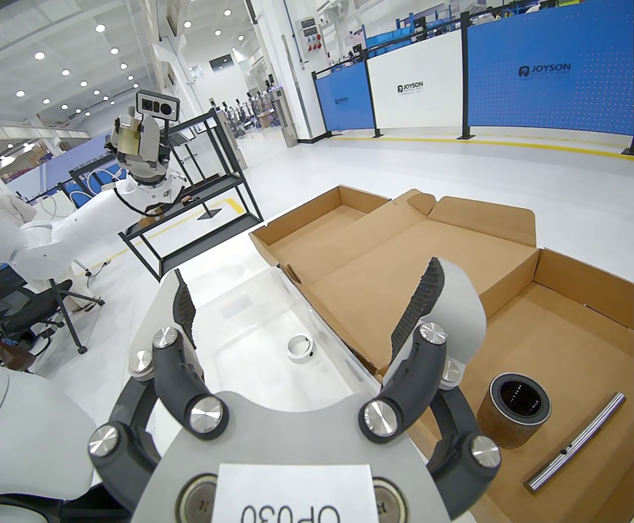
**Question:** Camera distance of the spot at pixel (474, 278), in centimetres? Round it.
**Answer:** around 34cm

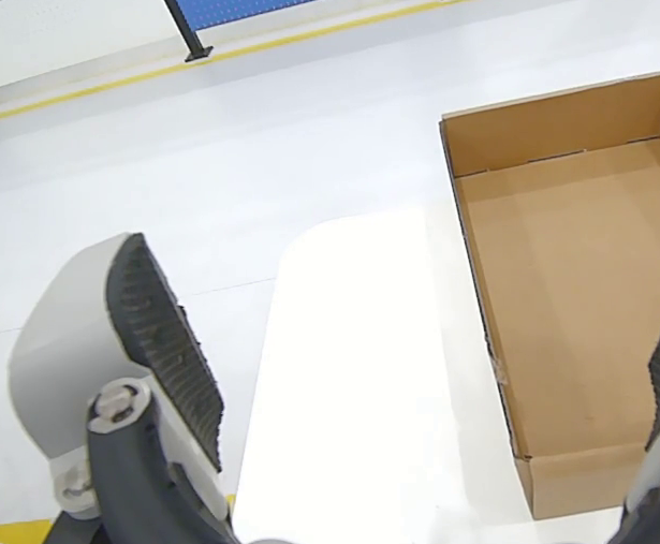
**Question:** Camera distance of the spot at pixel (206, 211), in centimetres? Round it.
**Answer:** around 186cm

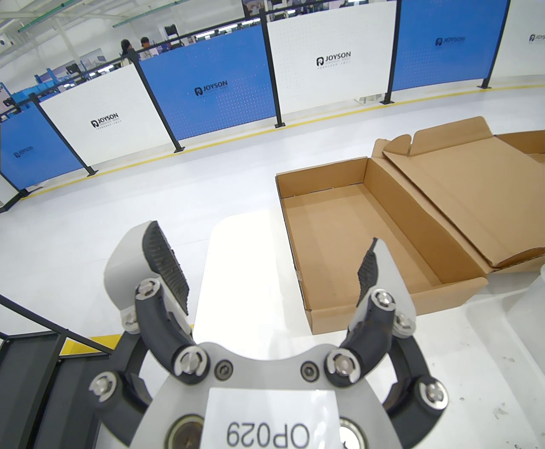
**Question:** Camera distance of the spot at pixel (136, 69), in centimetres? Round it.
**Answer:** around 228cm

